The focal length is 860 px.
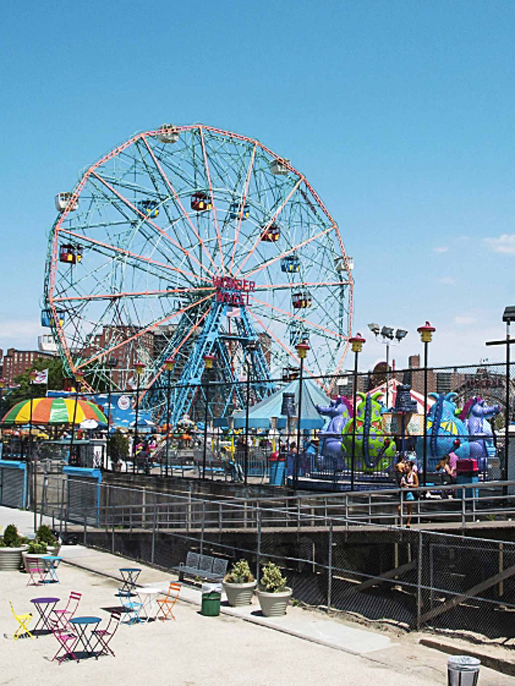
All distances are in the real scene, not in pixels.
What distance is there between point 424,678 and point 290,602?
5.36 m

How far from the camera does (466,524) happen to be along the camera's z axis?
1720 centimetres

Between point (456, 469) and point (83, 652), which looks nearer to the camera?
point (83, 652)

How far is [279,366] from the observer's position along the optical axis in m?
65.4

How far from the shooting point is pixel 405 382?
37.4 metres

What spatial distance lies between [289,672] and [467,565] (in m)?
8.53

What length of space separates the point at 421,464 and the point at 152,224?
3598cm

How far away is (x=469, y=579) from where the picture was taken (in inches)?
763

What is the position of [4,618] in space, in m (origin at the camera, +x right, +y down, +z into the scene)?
(-4.51, 4.91, 15.41)

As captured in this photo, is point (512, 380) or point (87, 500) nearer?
point (512, 380)

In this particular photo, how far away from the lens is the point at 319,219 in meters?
69.0

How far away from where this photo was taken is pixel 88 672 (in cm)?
1198

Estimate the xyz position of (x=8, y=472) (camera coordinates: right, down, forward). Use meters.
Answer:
(-10.53, 5.48, 36.53)

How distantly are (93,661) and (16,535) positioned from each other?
9456 millimetres

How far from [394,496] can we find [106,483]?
15.3 metres

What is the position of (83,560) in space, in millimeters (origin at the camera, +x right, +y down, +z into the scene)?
(-4413, 5518, 21891)

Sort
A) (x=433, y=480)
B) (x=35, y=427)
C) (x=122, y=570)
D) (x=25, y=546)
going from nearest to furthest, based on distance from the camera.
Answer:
(x=122, y=570)
(x=25, y=546)
(x=433, y=480)
(x=35, y=427)

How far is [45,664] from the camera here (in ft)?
40.5

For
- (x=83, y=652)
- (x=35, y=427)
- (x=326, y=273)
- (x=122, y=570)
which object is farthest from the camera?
(x=326, y=273)

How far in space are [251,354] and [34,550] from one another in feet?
150

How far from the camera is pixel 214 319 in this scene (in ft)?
204

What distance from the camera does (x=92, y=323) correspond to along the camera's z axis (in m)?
56.9
